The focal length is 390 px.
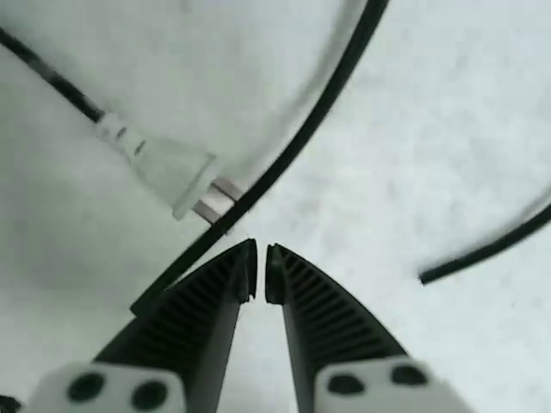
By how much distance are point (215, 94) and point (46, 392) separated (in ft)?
0.290

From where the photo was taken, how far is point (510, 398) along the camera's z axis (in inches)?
7.86

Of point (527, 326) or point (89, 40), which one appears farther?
point (527, 326)

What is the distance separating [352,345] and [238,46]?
86mm

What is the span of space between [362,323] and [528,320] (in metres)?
0.118

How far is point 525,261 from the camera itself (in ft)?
0.496

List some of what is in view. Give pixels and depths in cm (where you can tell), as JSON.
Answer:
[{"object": "black cable", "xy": [318, 112]}, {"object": "white two-prong plug", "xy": [168, 171], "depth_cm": 13.6}]

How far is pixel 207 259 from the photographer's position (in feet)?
0.519

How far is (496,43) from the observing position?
111 mm

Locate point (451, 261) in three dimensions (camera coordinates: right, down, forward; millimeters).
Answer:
(70, 23, 153)

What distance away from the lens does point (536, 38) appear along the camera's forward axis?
4.32 inches

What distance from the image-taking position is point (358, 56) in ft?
0.370

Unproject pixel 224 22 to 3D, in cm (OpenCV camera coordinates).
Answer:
(-1.3, -5.0, 11.1)

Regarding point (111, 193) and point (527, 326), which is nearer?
point (111, 193)

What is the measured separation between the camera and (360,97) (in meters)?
0.120

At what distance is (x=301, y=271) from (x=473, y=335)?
10.9cm

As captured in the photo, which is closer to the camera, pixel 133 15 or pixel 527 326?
pixel 133 15

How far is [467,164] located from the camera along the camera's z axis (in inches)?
5.18
